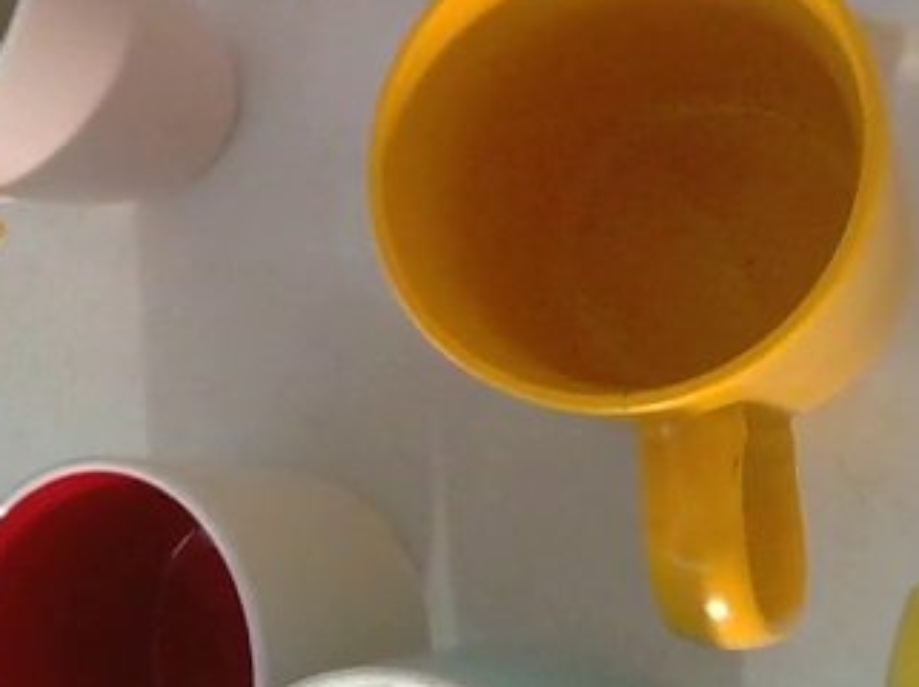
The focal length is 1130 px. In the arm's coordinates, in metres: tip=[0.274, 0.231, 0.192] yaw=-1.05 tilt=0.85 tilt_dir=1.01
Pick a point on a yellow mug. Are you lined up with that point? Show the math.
Yellow mug: pixel (616, 150)
Spot straight below the gripper: (632, 595)
Error right in the image ≈ -0.013 m
Error up in the image ≈ 0.096 m
Image right, in the arm's axes = (cos(yaw), sin(yaw)) = (cos(-1.05), sin(-1.05)) = (0.498, -0.867)
Image up, in the arm's axes = (-sin(yaw), cos(yaw)) = (0.867, 0.498)
Move = error right * image right + error up * image up = -0.013 * (0.498, -0.867) + 0.096 * (0.867, 0.498) = (0.077, 0.059) m
New position = tip + move = (0.274, 0.231) + (0.077, 0.059) = (0.351, 0.290) m
Length of the move = sqrt(0.077^2 + 0.059^2) = 0.097 m
Lined up (within 0.02 m)? 0.097 >= 0.02, so no
